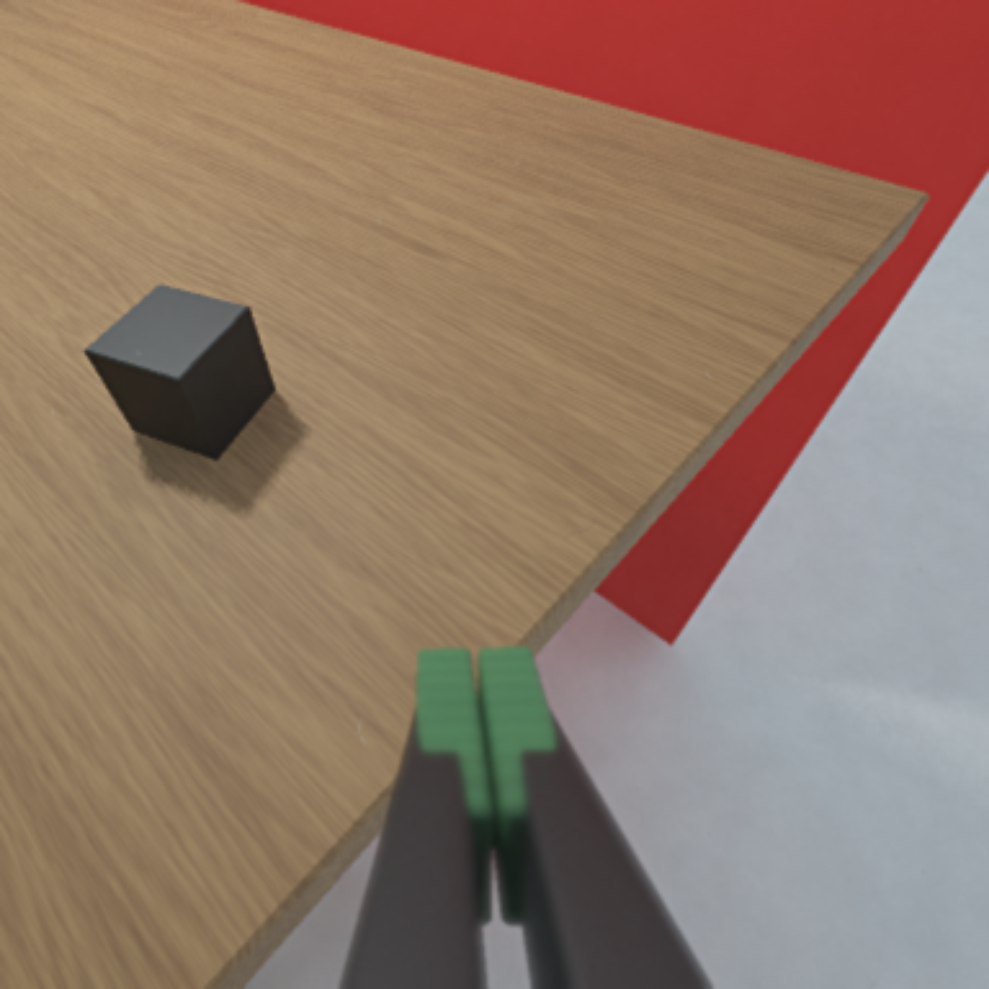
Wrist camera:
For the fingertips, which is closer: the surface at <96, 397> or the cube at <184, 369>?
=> cube at <184, 369>
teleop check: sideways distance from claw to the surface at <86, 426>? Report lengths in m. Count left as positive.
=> +0.157
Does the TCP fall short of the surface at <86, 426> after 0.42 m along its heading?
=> No.
